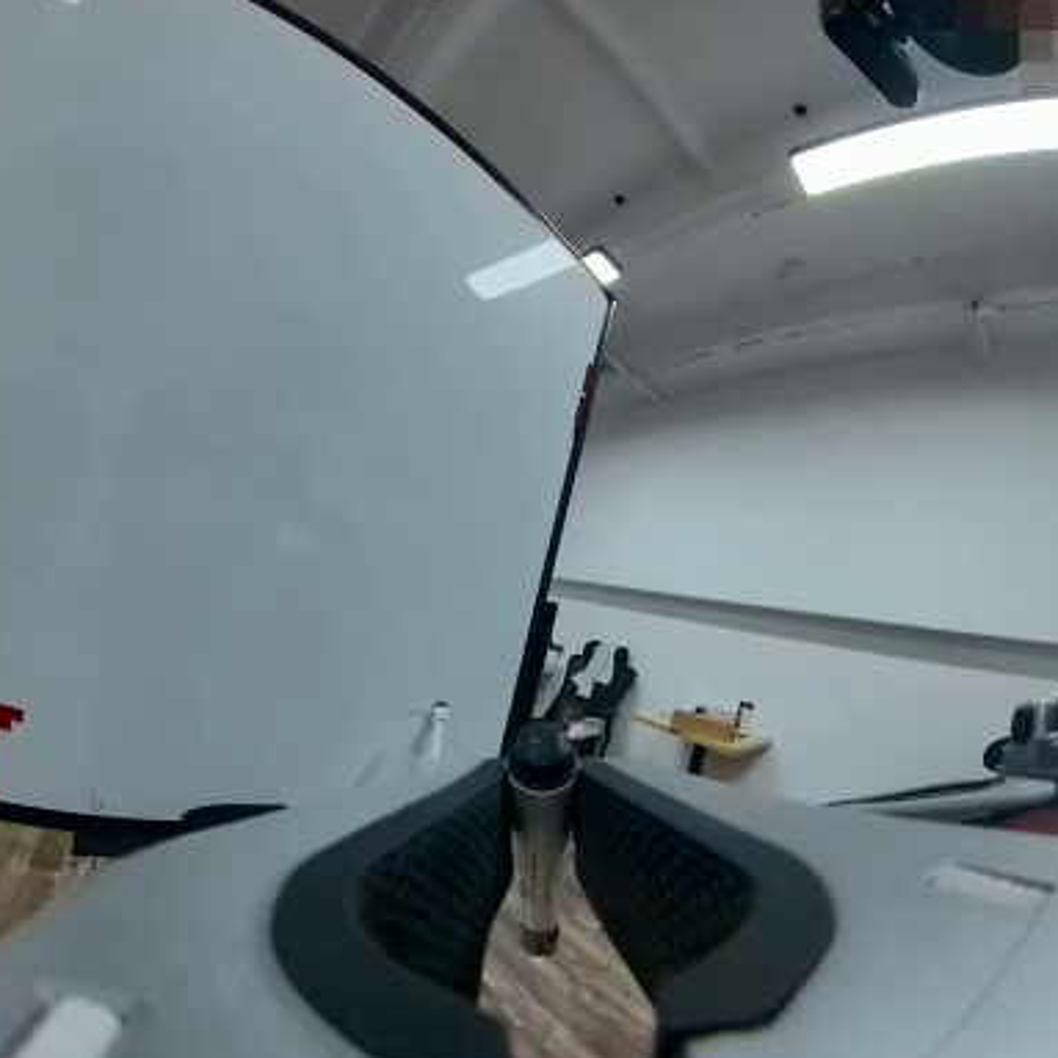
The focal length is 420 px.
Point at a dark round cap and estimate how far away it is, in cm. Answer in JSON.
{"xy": [537, 761], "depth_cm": 9.8}
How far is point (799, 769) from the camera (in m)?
1.943
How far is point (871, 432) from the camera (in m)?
2.051
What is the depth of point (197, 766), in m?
0.304
